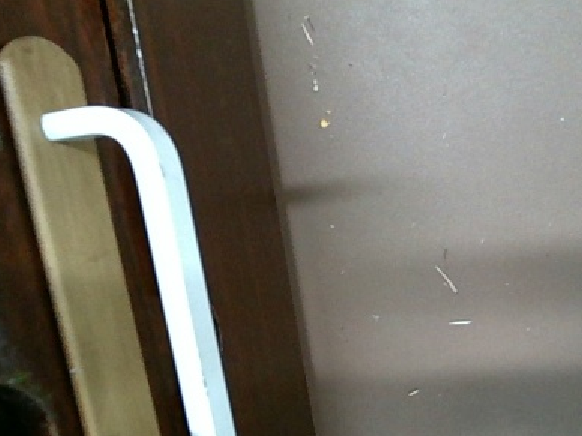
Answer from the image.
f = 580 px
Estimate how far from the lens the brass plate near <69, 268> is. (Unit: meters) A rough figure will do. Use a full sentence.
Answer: From where the picture was taken, the brass plate near <69, 268> is about 0.16 m away.
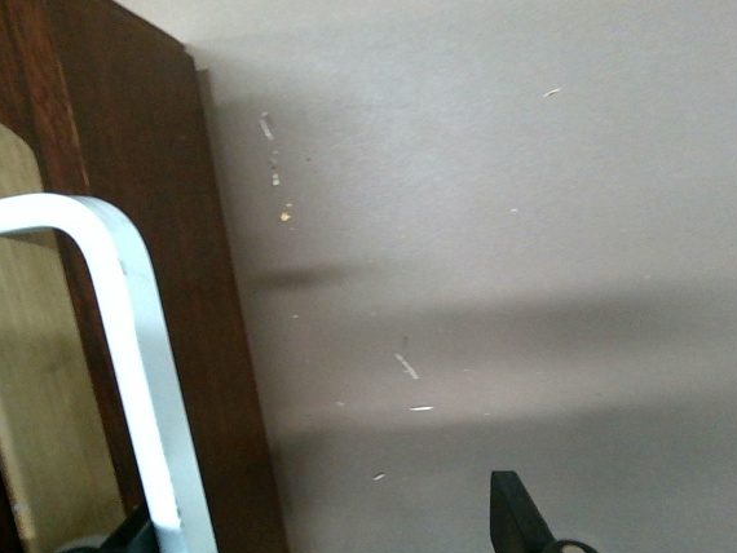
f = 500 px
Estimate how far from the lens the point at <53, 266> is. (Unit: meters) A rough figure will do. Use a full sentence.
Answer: From where the picture was taken, the point at <53, 266> is about 0.14 m away.
